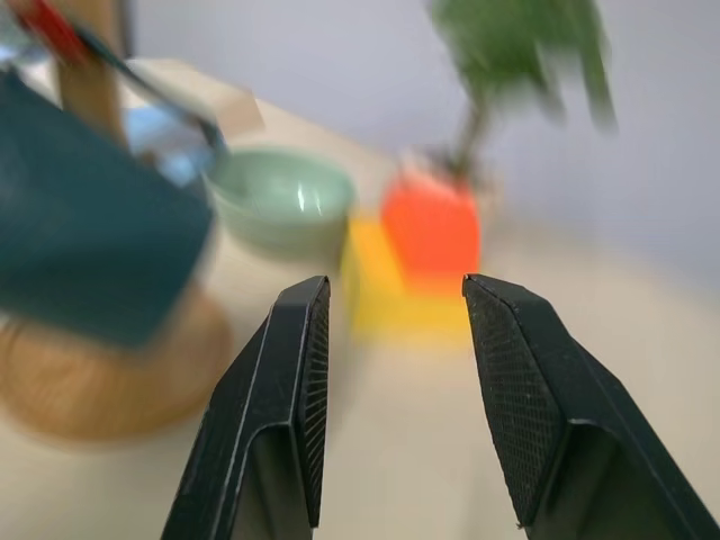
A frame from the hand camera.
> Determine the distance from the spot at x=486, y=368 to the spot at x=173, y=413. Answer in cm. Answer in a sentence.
The direct distance between the spot at x=486, y=368 and the spot at x=173, y=413 works out to 20.7 cm.
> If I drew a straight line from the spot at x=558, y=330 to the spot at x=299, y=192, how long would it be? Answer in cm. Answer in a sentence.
Between the spot at x=558, y=330 and the spot at x=299, y=192, the distance is 42.2 cm.
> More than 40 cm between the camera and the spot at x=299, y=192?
yes
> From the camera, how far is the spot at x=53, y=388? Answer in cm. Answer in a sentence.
In camera coordinates, the spot at x=53, y=388 has a depth of 23.9 cm.
